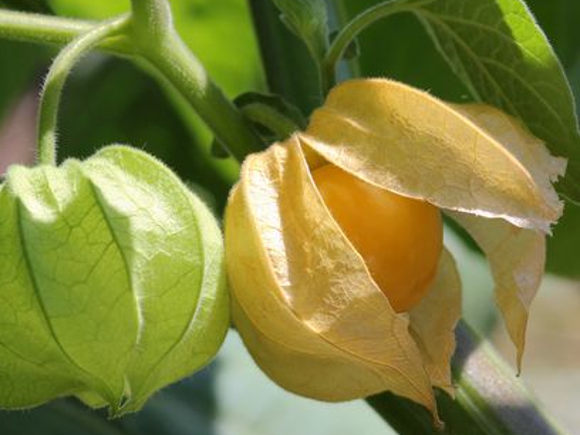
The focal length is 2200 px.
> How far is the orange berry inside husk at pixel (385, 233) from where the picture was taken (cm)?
Roughly 22.1 cm
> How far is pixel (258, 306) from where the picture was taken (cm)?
Roughly 21.9 cm
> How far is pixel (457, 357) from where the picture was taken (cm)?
Roughly 23.1 cm
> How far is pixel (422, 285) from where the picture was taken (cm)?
Roughly 22.6 cm
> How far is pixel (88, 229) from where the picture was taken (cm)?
Roughly 21.8 cm
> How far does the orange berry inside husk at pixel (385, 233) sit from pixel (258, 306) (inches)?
Roughly 0.6 in
